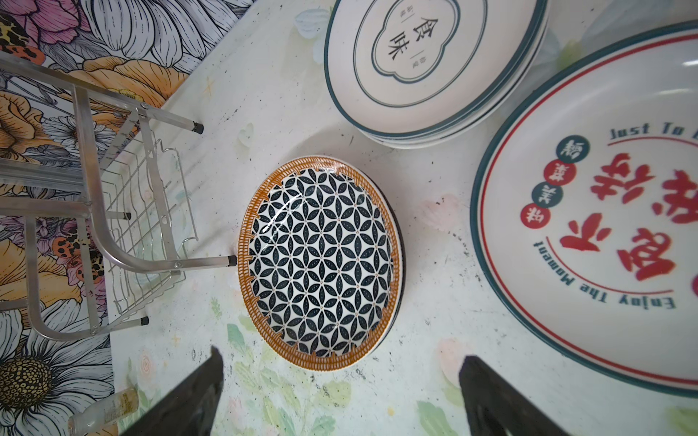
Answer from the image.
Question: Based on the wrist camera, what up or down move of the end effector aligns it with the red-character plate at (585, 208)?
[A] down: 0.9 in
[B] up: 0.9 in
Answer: B

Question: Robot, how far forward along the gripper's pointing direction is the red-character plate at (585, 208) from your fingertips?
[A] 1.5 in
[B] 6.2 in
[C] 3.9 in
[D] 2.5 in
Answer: C

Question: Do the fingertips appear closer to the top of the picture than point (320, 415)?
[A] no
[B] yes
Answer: B

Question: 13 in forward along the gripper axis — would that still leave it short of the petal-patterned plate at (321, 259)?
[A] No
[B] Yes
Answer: A

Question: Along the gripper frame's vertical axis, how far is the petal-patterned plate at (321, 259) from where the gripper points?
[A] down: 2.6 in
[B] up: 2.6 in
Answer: A

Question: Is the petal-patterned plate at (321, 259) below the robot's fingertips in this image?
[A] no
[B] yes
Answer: A

